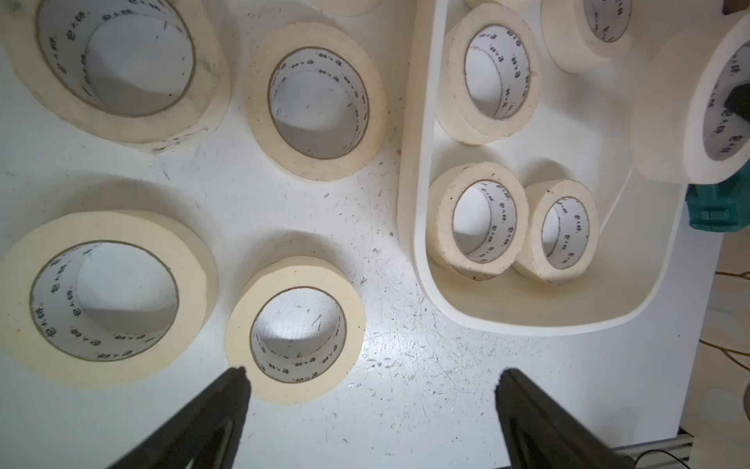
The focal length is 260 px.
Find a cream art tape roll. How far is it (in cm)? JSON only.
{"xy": [87, 344], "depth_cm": 18.7}
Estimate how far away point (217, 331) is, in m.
0.235
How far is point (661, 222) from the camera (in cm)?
29.8
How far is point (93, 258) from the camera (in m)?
0.201
